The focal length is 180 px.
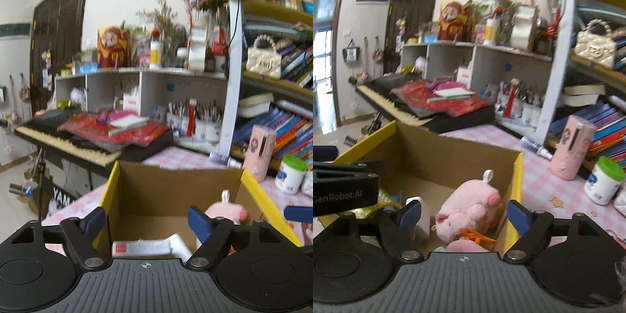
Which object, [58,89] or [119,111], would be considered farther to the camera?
[58,89]

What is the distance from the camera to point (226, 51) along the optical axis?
518 mm

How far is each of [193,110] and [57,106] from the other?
100.4cm

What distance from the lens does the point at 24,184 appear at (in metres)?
1.150

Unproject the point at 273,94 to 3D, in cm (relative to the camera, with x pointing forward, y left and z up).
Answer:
(54.9, -44.8, 24.1)

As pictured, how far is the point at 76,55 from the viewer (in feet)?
3.053

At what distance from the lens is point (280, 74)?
1.444 ft

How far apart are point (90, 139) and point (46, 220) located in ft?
1.100

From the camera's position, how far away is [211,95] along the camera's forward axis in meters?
0.850

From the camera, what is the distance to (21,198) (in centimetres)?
111.0

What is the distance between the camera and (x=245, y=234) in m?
0.082

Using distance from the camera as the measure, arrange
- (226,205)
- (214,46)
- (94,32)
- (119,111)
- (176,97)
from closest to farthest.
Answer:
(226,205), (214,46), (119,111), (176,97), (94,32)

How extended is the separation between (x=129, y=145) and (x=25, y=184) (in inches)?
44.81

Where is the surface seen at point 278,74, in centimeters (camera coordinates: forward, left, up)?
(43.9, -39.6, 27.1)

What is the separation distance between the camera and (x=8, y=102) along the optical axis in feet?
5.286

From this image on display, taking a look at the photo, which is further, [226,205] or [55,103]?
[55,103]

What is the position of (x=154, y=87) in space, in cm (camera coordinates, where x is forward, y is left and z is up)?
(86.3, 0.9, 35.0)

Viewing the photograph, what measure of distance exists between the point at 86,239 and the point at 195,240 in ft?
0.887

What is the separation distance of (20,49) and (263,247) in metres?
2.693

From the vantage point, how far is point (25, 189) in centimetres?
112.8

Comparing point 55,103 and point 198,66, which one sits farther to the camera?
point 55,103

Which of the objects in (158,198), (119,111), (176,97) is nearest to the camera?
(158,198)

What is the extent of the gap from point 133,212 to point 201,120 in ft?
1.982
